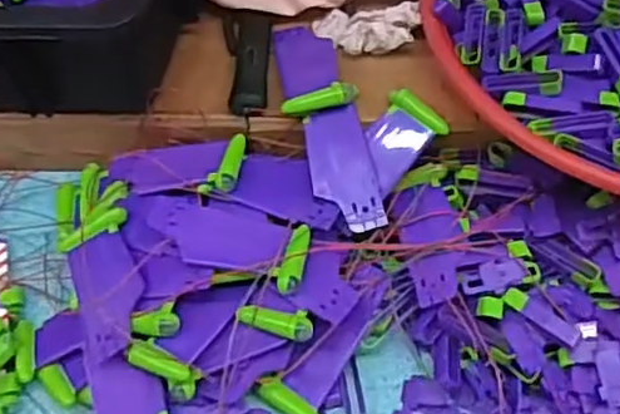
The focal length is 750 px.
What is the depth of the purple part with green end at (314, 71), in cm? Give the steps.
Opposite edges: (300, 25), (300, 117)
Real size ~ 5.9 cm
Size in the image = 117 - 25 = 92 px
Depth = focal length * real size / size in the image = 750 * 5.9 / 92 = 48.1 cm
